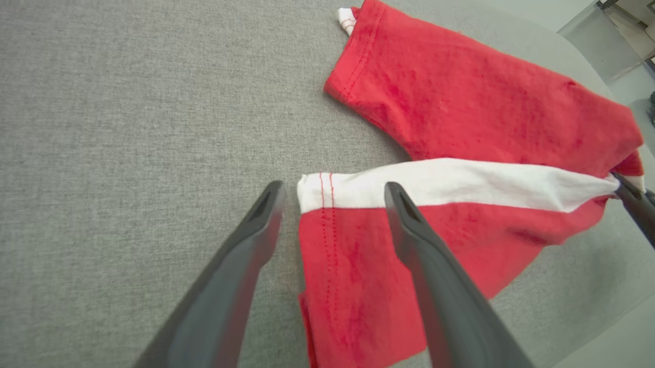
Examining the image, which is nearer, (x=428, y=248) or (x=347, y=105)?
(x=428, y=248)

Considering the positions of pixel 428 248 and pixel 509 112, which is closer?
pixel 428 248

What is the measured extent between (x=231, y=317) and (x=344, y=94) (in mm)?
142

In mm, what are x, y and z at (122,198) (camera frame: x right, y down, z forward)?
(-96, 11, 115)

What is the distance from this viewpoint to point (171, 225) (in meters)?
0.119

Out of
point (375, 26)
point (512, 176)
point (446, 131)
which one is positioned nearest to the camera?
point (512, 176)

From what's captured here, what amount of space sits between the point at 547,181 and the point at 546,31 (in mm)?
481

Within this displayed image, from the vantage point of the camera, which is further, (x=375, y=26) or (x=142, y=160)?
(x=375, y=26)

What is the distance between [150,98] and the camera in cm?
13.5

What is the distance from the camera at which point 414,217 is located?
8.6 cm

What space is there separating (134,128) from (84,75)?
0.138ft

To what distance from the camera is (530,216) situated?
0.462 ft

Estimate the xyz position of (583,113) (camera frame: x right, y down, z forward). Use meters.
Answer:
(0.152, -0.037, 0.142)

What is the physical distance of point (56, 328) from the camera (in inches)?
3.68

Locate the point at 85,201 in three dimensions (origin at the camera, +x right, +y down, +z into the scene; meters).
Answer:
(-0.111, 0.012, 0.110)

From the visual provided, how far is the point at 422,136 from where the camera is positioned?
16.0 cm

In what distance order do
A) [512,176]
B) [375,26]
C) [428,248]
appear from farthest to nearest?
[375,26] → [512,176] → [428,248]

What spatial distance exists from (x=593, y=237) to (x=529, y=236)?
0.543 feet

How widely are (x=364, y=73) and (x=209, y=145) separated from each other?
4.43 inches

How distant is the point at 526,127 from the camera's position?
0.151 metres

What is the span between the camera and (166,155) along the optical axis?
0.128 m

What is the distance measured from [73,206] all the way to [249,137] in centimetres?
8.7

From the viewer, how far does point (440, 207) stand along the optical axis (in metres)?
0.136
